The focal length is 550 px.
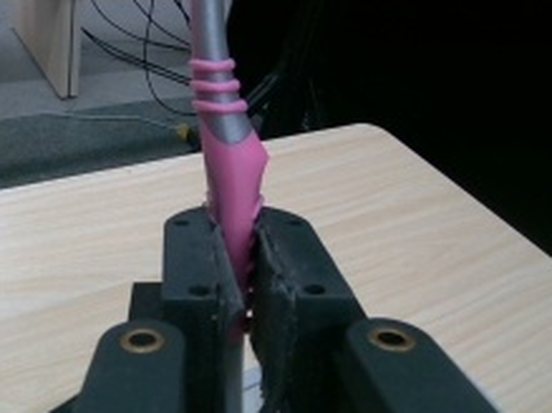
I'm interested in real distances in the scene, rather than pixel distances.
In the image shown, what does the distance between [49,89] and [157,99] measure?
1.174 feet

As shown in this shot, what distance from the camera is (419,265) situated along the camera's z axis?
0.46 m

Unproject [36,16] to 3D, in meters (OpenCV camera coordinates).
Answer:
(-0.761, -0.610, 1.654)

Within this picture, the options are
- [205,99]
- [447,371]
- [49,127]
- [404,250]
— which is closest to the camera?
[447,371]

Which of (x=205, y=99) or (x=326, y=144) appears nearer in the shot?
(x=205, y=99)

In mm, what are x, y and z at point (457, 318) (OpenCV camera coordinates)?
(131, 83, 427)

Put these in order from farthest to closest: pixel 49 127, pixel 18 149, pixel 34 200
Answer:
pixel 49 127 → pixel 18 149 → pixel 34 200

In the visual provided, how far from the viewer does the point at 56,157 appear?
1459 millimetres

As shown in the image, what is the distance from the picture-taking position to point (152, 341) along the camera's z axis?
0.07 m

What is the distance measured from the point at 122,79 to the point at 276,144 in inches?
57.77

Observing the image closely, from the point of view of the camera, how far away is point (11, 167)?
1379 millimetres

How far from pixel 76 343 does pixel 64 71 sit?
1.50 meters

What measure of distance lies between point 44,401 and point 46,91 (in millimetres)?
1609

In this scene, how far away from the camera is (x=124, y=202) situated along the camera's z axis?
422 millimetres

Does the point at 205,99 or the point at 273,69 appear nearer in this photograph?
the point at 205,99

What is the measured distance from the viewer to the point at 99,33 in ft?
6.60

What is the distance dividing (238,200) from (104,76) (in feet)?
6.21

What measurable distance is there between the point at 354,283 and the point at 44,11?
60.38 inches

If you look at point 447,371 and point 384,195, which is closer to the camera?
point 447,371

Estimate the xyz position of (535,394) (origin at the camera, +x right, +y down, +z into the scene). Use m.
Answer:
(0.170, 0.125, 0.392)

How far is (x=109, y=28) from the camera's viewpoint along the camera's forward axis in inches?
80.66

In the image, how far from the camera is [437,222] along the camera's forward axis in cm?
51.7

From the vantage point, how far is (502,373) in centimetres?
39.7
